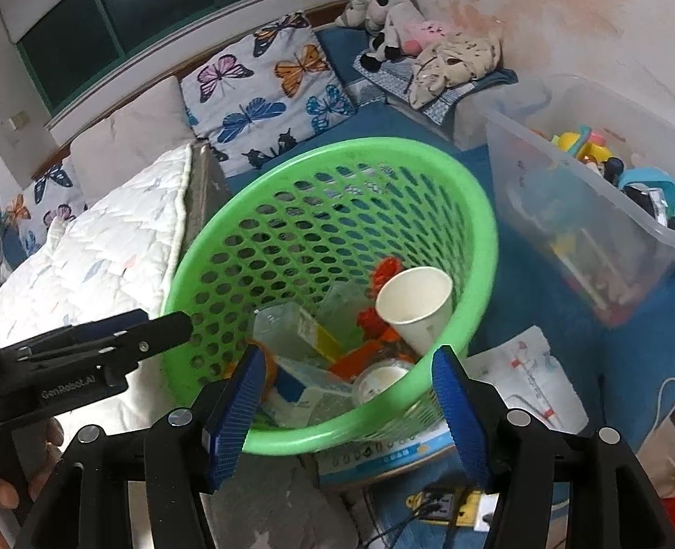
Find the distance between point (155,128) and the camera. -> Maybe 40.6 in.
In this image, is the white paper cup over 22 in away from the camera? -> nope
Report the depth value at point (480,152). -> Point (480,152) sits about 31.1 in away.
